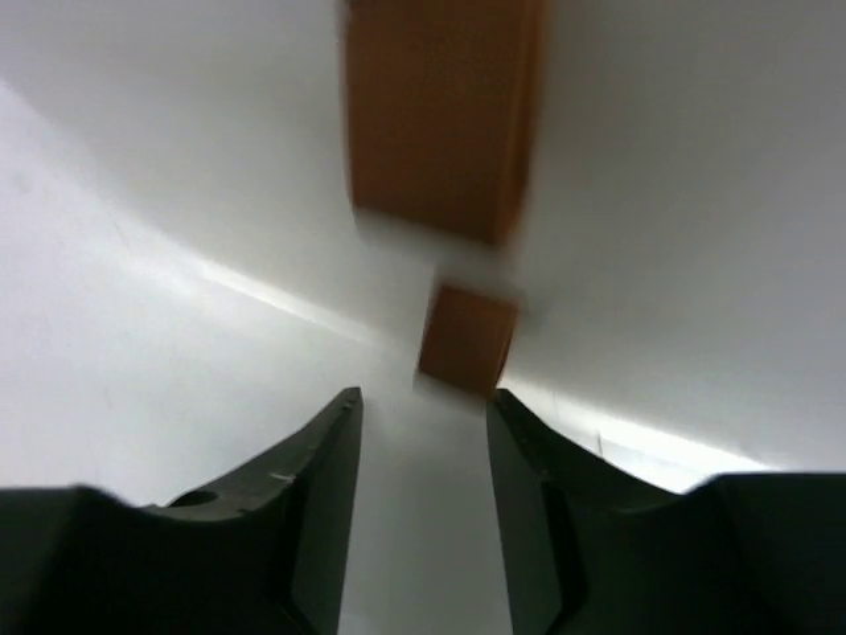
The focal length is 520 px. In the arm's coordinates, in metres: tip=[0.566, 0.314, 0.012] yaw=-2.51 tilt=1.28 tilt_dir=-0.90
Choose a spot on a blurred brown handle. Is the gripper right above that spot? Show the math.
Blurred brown handle: at (465, 338)
Where the gripper would land: (431, 418)
Offset right in the image ≈ 0.014 m
Offset up in the image ≈ 0.013 m
Image right, in the arm's axes = (cos(yaw), sin(yaw)) = (cos(-2.51), sin(-2.51)) = (-0.807, -0.590)
Image up, in the arm's axes = (-sin(yaw), cos(yaw)) = (0.590, -0.807)
Move = offset right × image right + offset up × image up = 0.014 × (-0.807, -0.590) + 0.013 × (0.590, -0.807) = (-0.004, -0.019) m
Goal = tip + move = (0.566, 0.314) + (-0.004, -0.019) = (0.562, 0.295) m
Length of the move = √((-0.004)² + (-0.019)²) = 0.019 m
Lined up (within 0.02 m)? 0.019 < 0.02, so yes
